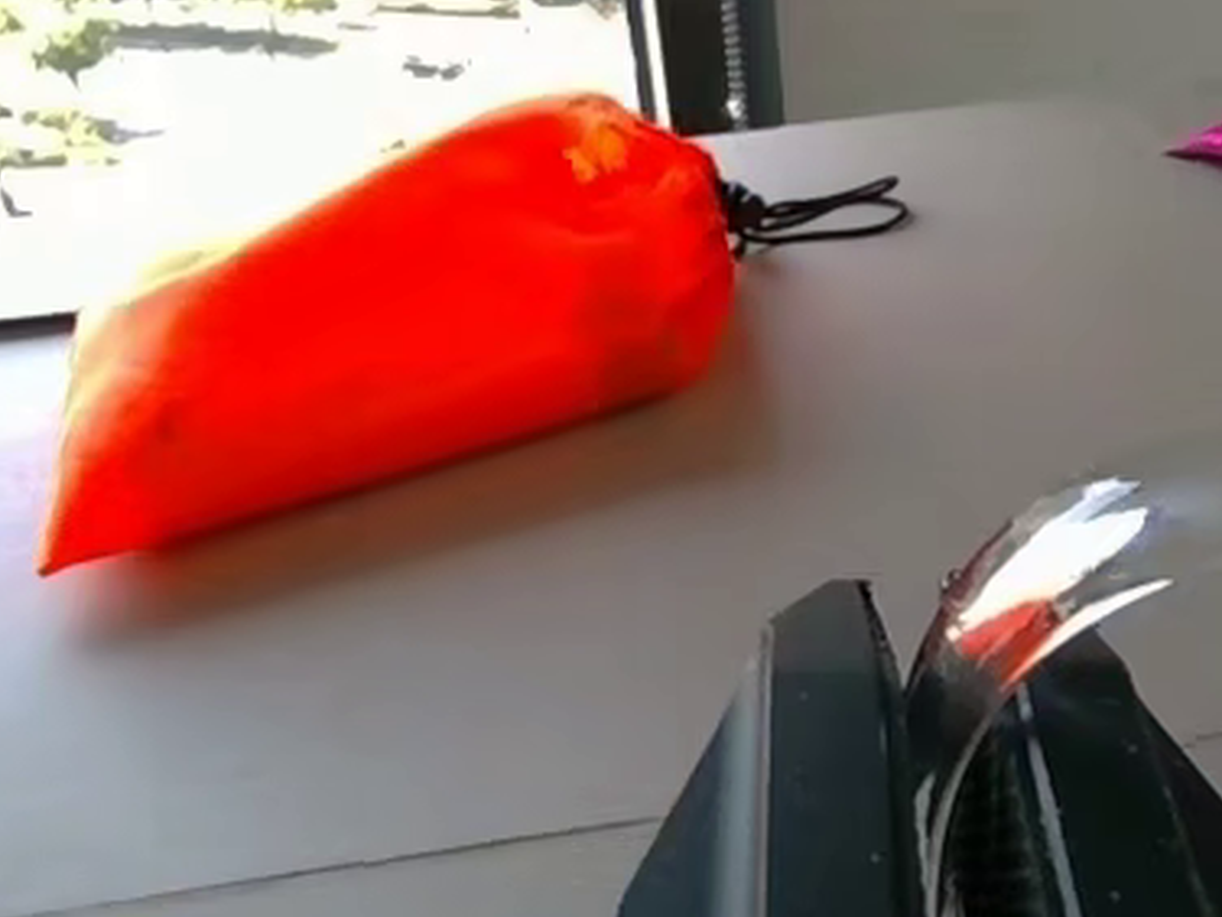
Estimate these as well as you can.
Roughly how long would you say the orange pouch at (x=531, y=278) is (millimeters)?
~155 mm
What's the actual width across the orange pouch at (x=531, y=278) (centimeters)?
~6 cm
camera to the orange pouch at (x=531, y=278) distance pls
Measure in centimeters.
~28 cm
